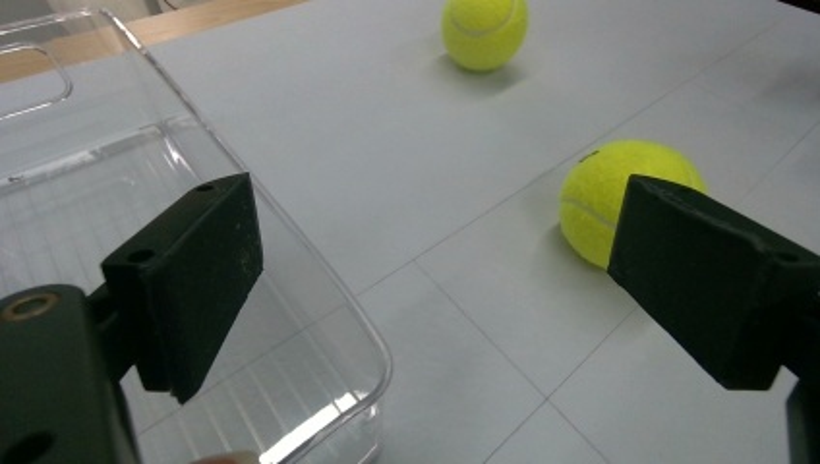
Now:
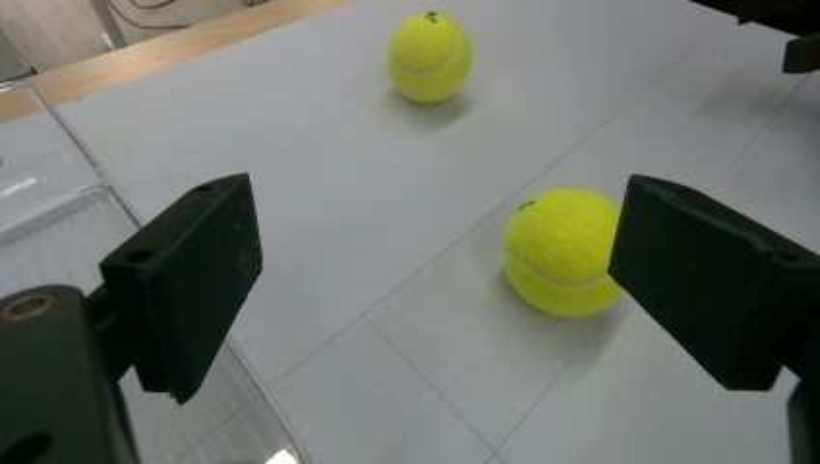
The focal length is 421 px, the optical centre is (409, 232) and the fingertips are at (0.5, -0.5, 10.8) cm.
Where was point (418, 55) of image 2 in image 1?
[475, 17]
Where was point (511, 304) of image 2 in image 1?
[564, 260]
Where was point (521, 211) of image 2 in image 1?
[582, 162]
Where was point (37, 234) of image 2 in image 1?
[113, 160]
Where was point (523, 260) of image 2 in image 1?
[584, 207]
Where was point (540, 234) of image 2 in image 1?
[605, 181]
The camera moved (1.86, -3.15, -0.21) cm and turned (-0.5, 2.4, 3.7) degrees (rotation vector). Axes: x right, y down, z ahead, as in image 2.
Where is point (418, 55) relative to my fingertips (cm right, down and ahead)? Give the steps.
In image 1: (475, 17)
Lens distortion: small
Corrected for the turn = (475, 17) rotated by (0.5, -2.4, -3.7) degrees = (443, 10)
Shift in y = 10 - 55 = -45 px
Pixels from centre = 10 - 232 = -222 px
Depth = (focal length * move down - pixels from centre * move ahead) / shift = (421 * (-3.15) - (-222) * (-0.21)) / (-45) = (-1326.15 - 46.62) / (-45) = -1372.77 / (-45) = 30.5 cm
Right of the camera = (x - centre x) * depth / focal length = (418 - 409) * 30.5 / 421 = 0.7 cm
Down from the camera = (y - centre y) * depth / focal length = (55 - 232) * 30.5 / 421 = -12.8 cm
From the fingertips = (right, down, depth) - fingertips = (0.7, -12.8, 30.5) - (0.5, -0.5, 10.8) = (0.2, -12.3, 19.7) cm
Would closing now pinch that exact spot? no
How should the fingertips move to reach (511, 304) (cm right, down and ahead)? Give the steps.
In image 1: (564, 260)
Lens distortion: small
Corrected for the turn = (564, 260) rotated by (0.5, -2.4, -3.7) degrees = (546, 247)
Shift in y = 247 - 304 = -57 px
Pixels from centre = 247 - 232 = 15 px
Depth = (focal length * move down - pixels from centre * move ahead) / shift = (421 * (-3.15) - 15 * (-0.21)) / (-57) = (-1326.15 - (-3.15)) / (-57) = -1323 / (-57) = 23.2 cm
Right of the camera = (x - centre x) * depth / focal length = (511 - 409) * 23.2 / 421 = 5.6 cm
Down from the camera = (y - centre y) * depth / focal length = (304 - 232) * 23.2 / 421 = 4.0 cm
From the fingertips = (right, down, depth) - fingertips = (5.6, 4.0, 23.2) - (0.5, -0.5, 10.8) = (5.1, 4.5, 12.4) cm
Would closing now pinch that exact spot? no
